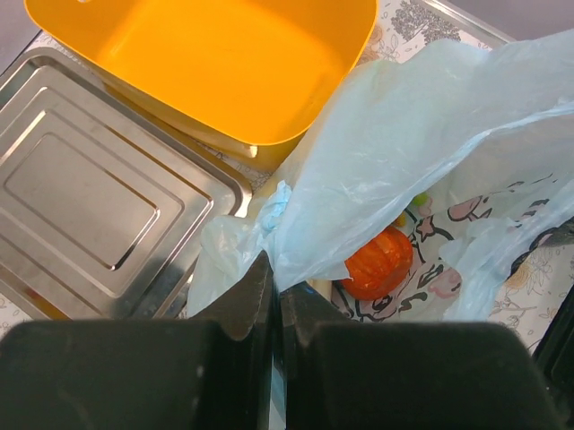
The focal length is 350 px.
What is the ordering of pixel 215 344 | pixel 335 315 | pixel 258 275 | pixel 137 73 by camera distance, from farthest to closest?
pixel 137 73
pixel 258 275
pixel 335 315
pixel 215 344

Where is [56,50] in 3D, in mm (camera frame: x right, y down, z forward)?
(-281, -211, 438)

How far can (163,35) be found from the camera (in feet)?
1.45

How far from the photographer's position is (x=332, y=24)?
39.6cm

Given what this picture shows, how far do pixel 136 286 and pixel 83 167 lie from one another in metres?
0.16

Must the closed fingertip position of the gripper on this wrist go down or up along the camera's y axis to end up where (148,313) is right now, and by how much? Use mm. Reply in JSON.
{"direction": "down", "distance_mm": 87}

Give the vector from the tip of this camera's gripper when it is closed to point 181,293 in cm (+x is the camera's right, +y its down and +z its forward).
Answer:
(-10.7, 6.5, 23.7)

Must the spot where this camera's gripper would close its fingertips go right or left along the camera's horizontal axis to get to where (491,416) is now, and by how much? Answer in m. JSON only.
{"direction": "right", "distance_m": 0.019}

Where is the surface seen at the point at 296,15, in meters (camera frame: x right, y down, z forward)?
(0.020, -0.242, 0.417)

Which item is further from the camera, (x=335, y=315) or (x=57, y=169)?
(x=57, y=169)

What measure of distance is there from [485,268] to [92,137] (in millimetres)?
432

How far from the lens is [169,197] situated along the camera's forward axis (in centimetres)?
40.8

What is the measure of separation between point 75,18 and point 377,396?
0.48 meters

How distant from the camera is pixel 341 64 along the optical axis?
1.371ft

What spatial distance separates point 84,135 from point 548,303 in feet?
1.86

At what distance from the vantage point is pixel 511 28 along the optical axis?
18.25 inches

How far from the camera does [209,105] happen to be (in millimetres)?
424

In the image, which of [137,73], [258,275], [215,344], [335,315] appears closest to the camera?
[215,344]

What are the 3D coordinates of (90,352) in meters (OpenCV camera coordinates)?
(-0.017, 0.012, 0.032)

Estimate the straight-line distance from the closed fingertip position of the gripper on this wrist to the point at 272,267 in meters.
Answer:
0.03

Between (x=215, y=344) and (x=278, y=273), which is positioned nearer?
(x=215, y=344)

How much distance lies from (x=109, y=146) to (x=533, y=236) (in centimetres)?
42.4

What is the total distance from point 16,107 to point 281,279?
48.4 cm

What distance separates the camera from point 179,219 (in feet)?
1.32

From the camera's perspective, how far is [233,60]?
0.43 meters

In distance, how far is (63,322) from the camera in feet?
0.11
